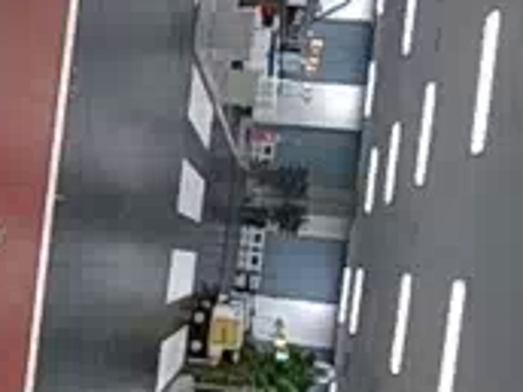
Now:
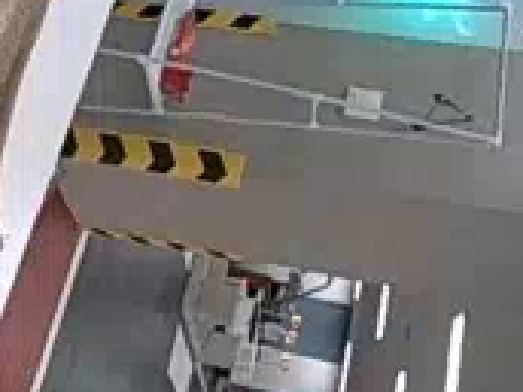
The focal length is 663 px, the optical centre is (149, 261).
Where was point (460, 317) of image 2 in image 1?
[494, 15]
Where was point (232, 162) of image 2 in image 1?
out of view
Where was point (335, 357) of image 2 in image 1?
[360, 79]
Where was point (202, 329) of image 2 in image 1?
[218, 67]
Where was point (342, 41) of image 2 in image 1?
out of view
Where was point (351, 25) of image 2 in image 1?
out of view
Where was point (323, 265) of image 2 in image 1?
out of view
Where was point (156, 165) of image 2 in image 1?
out of view
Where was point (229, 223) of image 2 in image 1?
out of view
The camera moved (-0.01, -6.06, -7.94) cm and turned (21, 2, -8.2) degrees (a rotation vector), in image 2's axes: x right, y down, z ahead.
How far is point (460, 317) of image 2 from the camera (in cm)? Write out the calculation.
Same point in image 1: (494, 15)
Lens distortion: small
Without the rotation = (494, 15) rotated by (-21, -2, 8.2) degrees = (461, 315)
Shift in y = 315 − 317 = -2 px, too small to triangulate
Estimated depth ≈ 645.3 cm
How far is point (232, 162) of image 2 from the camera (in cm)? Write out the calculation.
Same point in image 1: out of view, so can't triangulate
Estimated depth ≈ 234.1 cm
